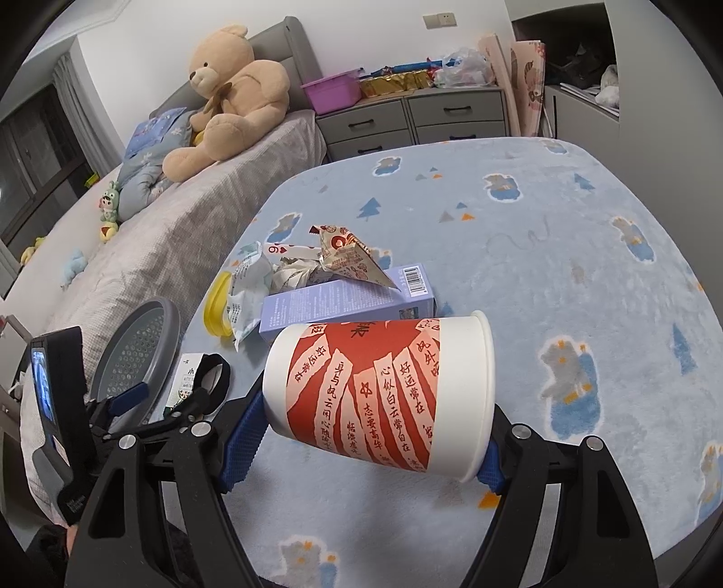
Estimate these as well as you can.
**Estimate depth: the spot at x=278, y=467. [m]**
Roughly 0.187 m from the viewpoint.

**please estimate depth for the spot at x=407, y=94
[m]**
Around 1.038 m.

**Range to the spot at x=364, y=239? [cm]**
Looks like 34.4 cm.

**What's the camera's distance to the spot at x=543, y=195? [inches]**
Approximately 12.0 in.

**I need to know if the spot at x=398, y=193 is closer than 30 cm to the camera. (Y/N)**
N

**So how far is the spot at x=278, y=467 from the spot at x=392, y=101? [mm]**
Roughly 1392 mm.

